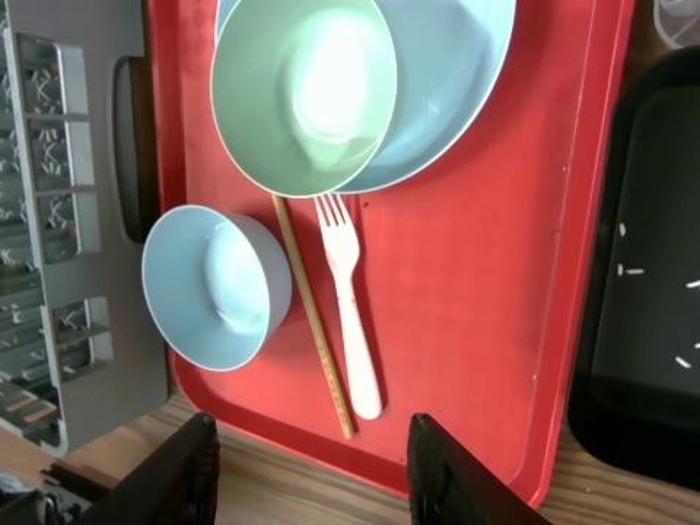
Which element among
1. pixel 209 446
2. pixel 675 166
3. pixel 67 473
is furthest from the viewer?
pixel 67 473

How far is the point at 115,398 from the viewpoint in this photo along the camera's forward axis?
1.276ft

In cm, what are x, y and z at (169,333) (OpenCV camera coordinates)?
(-13.7, 5.4, 34.8)

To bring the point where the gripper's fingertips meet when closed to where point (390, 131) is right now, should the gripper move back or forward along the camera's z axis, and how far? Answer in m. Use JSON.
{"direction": "forward", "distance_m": 0.162}

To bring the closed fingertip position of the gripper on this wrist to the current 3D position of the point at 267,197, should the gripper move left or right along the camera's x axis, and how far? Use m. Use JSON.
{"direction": "left", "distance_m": 0.052}

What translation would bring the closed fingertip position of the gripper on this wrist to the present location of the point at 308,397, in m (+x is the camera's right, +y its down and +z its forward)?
(-0.024, 0.068, 0.265)

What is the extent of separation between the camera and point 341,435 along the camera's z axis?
13.91 inches

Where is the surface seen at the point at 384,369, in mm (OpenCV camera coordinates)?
(23, 73, 324)

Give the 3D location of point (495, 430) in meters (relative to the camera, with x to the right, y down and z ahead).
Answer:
(0.089, 0.104, 0.299)

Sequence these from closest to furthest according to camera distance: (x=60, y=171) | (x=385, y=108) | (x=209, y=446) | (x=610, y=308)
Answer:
(x=209, y=446), (x=610, y=308), (x=385, y=108), (x=60, y=171)

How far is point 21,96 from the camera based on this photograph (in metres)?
0.29

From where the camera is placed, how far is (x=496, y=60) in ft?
0.78

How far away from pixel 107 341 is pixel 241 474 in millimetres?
166

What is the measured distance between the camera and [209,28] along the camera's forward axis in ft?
1.08

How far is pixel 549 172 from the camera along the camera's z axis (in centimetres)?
25.6

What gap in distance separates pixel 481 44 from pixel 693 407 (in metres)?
0.21

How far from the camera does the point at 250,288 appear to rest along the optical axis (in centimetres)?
36.0

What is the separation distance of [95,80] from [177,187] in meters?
0.10

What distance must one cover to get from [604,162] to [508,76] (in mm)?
67

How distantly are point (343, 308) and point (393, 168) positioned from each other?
98 mm

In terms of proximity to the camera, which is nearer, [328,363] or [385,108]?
[385,108]

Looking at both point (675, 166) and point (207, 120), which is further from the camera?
point (207, 120)

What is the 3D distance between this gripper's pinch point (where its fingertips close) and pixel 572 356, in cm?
20.9

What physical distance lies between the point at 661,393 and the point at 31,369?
49.4 cm

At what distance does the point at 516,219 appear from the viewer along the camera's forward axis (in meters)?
0.27

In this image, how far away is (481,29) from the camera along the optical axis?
0.24 m
